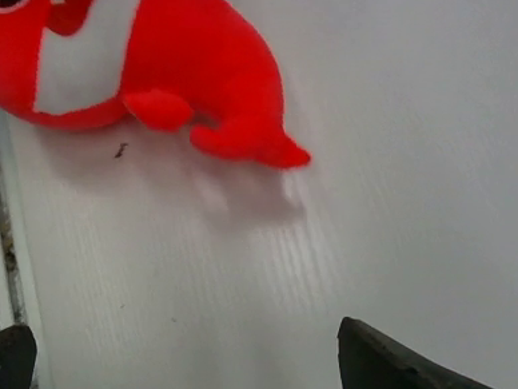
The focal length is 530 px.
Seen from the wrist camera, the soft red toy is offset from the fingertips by 28 mm to the left.
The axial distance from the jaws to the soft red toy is 177 mm.
